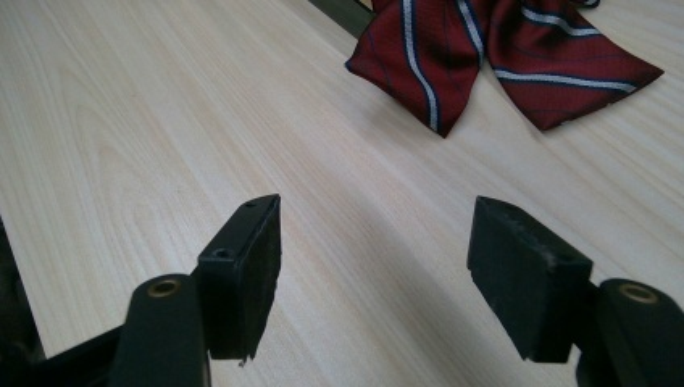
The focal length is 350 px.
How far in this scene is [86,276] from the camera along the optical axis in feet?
0.591

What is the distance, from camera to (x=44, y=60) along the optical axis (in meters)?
0.248

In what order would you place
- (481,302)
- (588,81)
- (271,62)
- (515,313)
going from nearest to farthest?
1. (515,313)
2. (481,302)
3. (588,81)
4. (271,62)

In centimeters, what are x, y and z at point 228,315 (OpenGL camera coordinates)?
(-2.2, -2.4, -7.0)

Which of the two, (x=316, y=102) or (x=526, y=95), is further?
(x=316, y=102)

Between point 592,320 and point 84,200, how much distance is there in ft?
0.771

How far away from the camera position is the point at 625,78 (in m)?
0.165

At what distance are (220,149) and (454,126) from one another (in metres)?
0.126

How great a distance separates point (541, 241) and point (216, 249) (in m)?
0.067

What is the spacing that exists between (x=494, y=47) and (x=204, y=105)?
0.165 meters

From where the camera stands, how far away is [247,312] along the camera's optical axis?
72 mm

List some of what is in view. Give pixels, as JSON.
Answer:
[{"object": "red striped bow tie", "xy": [499, 55]}]

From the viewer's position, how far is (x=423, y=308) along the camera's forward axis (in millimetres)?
149

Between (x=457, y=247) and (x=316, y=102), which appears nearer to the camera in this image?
(x=457, y=247)

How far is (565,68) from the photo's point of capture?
6.82 inches

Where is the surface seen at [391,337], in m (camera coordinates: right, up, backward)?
(0.021, -0.060, -0.147)

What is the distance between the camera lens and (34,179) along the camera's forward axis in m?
0.210

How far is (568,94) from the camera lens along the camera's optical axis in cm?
16.7
